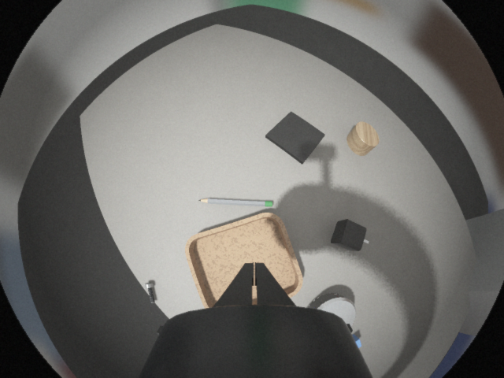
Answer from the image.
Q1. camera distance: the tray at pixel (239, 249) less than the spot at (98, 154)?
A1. Yep.

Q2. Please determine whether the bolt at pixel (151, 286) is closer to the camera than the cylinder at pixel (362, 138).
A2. Yep.

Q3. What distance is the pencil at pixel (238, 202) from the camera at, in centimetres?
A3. It's about 25.4 cm away.

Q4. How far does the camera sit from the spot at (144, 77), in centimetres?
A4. Roughly 38.4 cm from the viewpoint.

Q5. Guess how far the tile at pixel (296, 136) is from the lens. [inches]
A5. 11.4 in.

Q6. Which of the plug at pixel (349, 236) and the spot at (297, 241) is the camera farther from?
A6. Looks like the spot at (297, 241).

